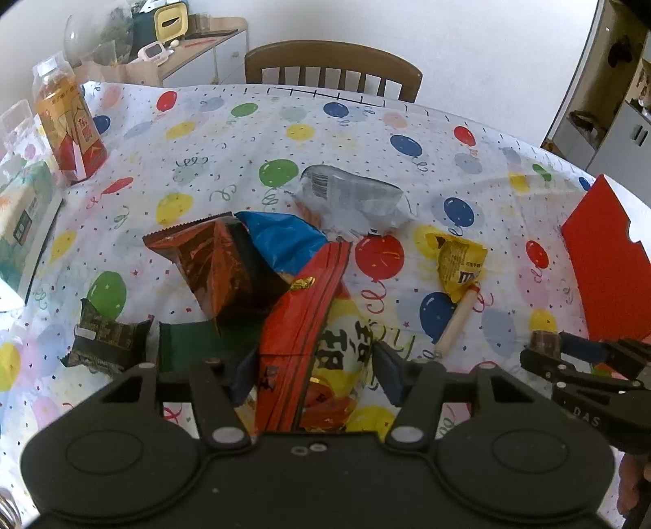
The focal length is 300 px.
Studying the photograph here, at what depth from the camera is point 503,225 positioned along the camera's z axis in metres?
0.299

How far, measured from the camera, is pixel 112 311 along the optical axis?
0.207 metres

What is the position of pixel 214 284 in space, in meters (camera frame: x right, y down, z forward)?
(-0.064, 0.004, 0.177)

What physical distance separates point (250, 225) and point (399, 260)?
13.1cm

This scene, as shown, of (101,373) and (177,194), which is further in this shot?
(177,194)

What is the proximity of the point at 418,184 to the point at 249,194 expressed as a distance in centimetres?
18.6

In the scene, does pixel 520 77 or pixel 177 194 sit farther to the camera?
pixel 520 77

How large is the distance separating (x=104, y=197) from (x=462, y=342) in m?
0.388

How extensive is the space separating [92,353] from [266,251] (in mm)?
145

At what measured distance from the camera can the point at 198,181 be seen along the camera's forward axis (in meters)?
0.297

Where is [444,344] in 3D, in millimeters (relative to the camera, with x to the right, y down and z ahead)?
(94, 50, 211)

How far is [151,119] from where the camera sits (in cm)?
38.4

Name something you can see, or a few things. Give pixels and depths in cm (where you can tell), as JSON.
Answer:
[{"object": "balloon-print tablecloth", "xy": [244, 142], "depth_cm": 34.4}, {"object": "tissue pack", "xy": [25, 212]}, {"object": "brown foil bag", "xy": [215, 265], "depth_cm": 18.0}, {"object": "blue bag", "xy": [281, 240], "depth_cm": 19.8}, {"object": "dark wrapped snack", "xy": [107, 340], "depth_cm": 16.8}, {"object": "wooden chair", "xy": [333, 55], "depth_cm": 61.3}]

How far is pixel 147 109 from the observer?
1.285 feet

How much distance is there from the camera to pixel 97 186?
0.288m

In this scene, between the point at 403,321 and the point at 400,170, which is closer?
the point at 403,321

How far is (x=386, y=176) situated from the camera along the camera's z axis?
323 millimetres

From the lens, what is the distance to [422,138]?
0.384 m
